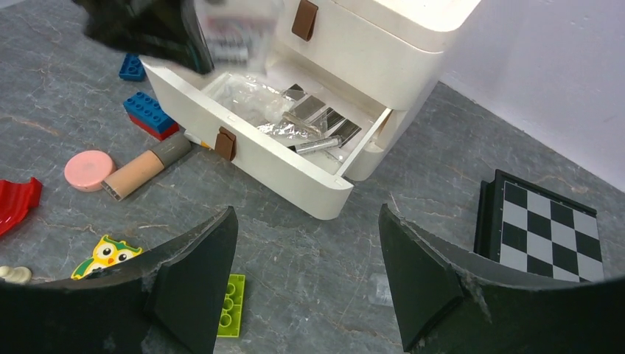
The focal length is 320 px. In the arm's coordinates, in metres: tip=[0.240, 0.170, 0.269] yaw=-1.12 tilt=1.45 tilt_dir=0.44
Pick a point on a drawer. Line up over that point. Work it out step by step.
Drawer: pixel (304, 178)
Going straight down, the gripper lands at: (274, 311)
Gap right in the picture ≈ 0.014 m
Gap up in the picture ≈ 0.095 m
Picture right, in the arm's axes = (cos(yaw), sin(yaw)) = (cos(-1.12), sin(-1.12)) = (0.436, -0.900)
Picture up, in the arm's axes = (-sin(yaw), cos(yaw)) = (0.900, 0.436)
Move = gap right · picture right + gap up · picture up = 0.014 · (0.436, -0.900) + 0.095 · (0.900, 0.436) = (0.092, 0.029) m
Goal = tip + move = (0.240, 0.170) + (0.092, 0.029) = (0.332, 0.199) m
Distance to move = √(0.092² + 0.029²) = 0.096 m
Already lined up (within 0.02 m)? 0.096 ≥ 0.02, so no
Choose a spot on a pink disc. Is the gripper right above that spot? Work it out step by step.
Pink disc: pixel (90, 166)
Going straight down, the gripper lands at: (274, 311)
Gap right in the picture ≈ -0.246 m
Gap up in the picture ≈ 0.160 m
Picture right, in the arm's axes = (cos(yaw), sin(yaw)) = (cos(-1.12), sin(-1.12)) = (0.436, -0.900)
Picture up, in the arm's axes = (-sin(yaw), cos(yaw)) = (0.900, 0.436)
Move = gap right · picture right + gap up · picture up = -0.246 · (0.436, -0.900) + 0.160 · (0.900, 0.436) = (0.037, 0.291) m
Goal = tip + move = (0.240, 0.170) + (0.037, 0.291) = (0.277, 0.461) m
Distance to move = √(0.037² + 0.291²) = 0.293 m
Lined up (within 0.02 m)? 0.293 ≥ 0.02, so no
